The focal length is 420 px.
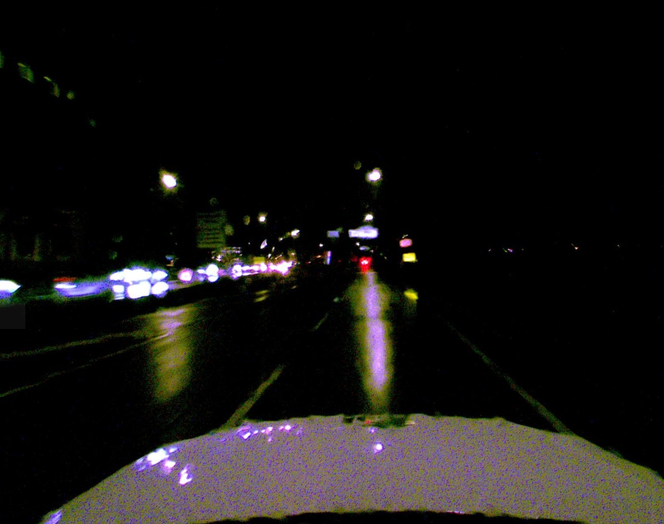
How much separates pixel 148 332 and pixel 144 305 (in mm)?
4847

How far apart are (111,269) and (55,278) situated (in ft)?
101

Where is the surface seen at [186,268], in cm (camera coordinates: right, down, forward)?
(-747, 30, 2283)

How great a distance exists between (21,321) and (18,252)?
144ft

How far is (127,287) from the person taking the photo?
36.3 metres

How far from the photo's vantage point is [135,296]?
16258mm

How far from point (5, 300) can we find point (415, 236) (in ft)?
84.9

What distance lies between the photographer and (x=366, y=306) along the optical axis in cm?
7369

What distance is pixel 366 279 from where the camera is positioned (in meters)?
74.0

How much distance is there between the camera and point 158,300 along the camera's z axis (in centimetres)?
1511

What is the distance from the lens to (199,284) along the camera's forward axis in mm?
22957

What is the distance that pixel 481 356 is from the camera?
6370 millimetres

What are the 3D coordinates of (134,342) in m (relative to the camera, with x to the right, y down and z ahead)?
(-3.71, 1.51, 8.47)

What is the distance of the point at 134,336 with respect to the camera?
9.05 meters

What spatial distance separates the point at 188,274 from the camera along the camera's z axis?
22.8 metres

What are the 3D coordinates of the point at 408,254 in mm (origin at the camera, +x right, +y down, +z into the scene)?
(6185, -625, 33378)

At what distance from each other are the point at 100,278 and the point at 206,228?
32.0 meters

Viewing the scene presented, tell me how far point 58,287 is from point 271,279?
48.0ft
